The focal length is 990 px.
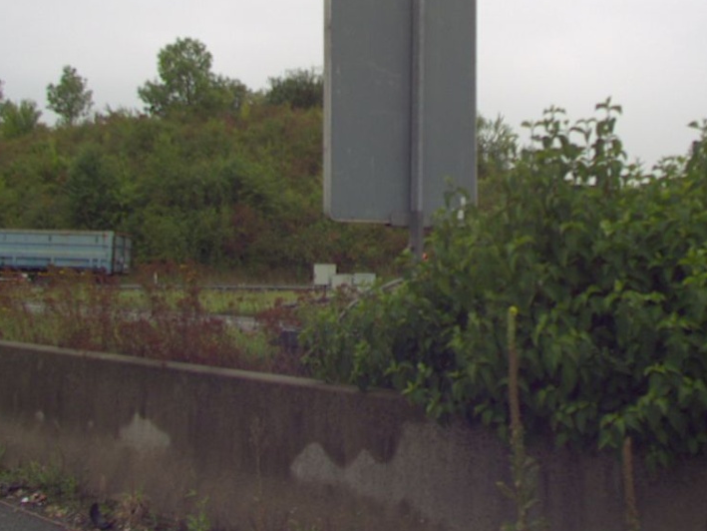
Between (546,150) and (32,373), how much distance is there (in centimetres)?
389

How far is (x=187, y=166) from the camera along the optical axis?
7405cm

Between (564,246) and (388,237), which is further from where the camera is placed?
(388,237)

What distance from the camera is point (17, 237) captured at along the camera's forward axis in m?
55.3

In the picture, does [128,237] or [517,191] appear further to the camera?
[128,237]

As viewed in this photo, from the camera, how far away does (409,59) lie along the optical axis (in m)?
5.61

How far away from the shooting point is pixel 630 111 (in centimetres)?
390

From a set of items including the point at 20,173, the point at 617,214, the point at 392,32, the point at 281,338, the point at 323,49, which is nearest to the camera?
the point at 617,214

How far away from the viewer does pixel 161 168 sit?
6761 cm

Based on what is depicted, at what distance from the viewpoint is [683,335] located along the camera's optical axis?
3.33 meters

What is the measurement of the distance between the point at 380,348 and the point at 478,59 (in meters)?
2.09

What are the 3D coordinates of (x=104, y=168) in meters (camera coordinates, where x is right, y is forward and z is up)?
(-17.87, 71.19, 6.82)

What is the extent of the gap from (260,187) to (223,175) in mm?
2622

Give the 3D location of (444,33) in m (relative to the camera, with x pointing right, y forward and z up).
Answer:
(0.53, 5.81, 1.33)

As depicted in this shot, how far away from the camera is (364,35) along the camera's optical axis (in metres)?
5.32

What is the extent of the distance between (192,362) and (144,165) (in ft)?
227

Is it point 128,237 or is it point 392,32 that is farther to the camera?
point 128,237

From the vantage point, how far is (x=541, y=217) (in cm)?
374

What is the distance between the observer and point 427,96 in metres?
5.61

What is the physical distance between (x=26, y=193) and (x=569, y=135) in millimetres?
72908

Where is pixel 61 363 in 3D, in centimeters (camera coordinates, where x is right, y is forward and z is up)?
(-182, 621, -59)

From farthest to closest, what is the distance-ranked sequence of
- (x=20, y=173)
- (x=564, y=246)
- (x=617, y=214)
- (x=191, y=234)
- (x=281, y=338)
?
(x=20, y=173)
(x=191, y=234)
(x=281, y=338)
(x=564, y=246)
(x=617, y=214)

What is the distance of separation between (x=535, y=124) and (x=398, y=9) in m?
1.91
